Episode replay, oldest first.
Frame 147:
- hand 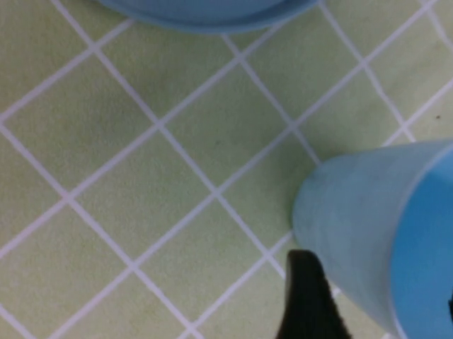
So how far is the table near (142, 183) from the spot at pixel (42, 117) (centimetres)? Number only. 5.5
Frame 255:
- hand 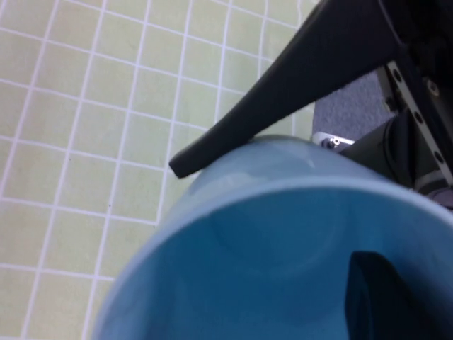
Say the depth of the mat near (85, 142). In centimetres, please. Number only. 32.5
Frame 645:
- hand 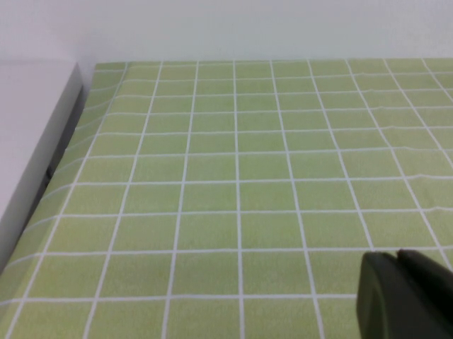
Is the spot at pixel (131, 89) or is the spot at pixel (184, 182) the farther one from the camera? spot at pixel (131, 89)
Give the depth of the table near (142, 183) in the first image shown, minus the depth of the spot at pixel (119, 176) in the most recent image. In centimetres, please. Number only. -16.4
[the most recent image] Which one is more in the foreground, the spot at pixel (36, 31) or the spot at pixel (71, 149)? spot at pixel (71, 149)
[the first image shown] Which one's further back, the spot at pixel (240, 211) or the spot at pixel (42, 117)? spot at pixel (240, 211)
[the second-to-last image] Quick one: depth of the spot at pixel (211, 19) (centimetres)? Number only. 39.7
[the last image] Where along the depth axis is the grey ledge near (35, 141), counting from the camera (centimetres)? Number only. 41.9
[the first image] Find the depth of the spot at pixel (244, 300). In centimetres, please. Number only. 23.9
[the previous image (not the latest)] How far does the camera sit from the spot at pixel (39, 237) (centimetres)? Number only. 29.6
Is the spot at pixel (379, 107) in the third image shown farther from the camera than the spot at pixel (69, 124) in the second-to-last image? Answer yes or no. yes
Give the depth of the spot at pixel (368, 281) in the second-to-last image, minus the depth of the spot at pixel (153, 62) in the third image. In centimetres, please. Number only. -46.8
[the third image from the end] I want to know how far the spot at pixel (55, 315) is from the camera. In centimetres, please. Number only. 20.9
